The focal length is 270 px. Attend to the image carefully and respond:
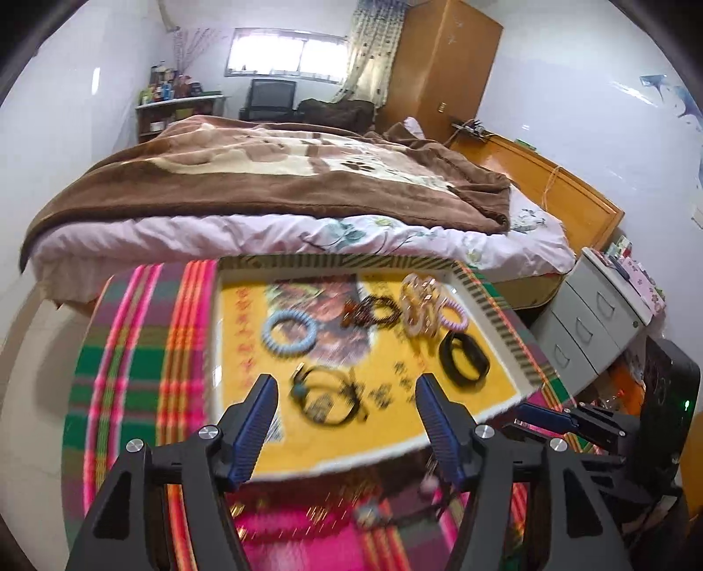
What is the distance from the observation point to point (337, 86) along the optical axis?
1.94 metres

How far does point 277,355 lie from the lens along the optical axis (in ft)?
0.78

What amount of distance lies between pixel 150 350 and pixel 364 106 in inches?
101.34

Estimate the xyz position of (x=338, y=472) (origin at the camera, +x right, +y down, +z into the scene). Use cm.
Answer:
(-0.7, 12.4, 17.6)

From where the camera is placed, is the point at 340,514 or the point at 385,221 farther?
the point at 385,221

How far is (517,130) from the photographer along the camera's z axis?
130.1 centimetres

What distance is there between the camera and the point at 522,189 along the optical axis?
4.230 ft

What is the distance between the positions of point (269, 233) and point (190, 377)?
1.153ft

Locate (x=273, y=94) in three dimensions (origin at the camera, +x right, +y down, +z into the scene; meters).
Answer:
(-0.674, -1.919, 1.799)

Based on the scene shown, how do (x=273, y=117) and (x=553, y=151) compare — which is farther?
(x=273, y=117)

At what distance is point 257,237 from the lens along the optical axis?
1.576 ft

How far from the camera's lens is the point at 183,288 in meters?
0.27

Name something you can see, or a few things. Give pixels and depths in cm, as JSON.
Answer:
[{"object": "bed", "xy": [281, 193], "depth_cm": 59.9}, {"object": "yellow tray", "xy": [395, 422], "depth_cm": 21.4}]

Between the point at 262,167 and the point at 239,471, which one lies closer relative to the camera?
the point at 239,471

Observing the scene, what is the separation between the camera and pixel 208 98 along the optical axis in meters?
1.44

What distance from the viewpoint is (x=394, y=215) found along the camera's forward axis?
65.4cm

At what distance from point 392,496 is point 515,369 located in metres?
0.21

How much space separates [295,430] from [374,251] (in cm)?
43.0
